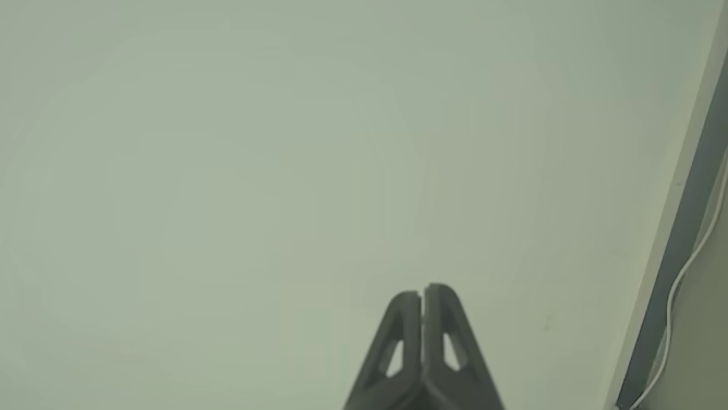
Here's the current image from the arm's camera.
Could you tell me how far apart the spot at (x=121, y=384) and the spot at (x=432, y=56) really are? ~71.4 cm
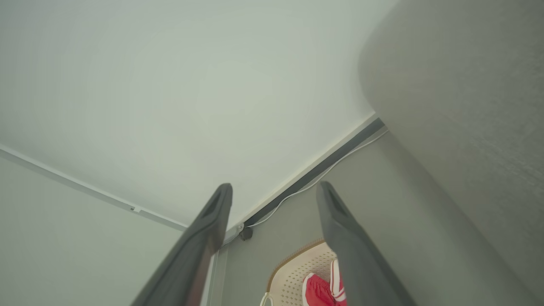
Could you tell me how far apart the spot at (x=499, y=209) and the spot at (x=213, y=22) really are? ~65.7 cm
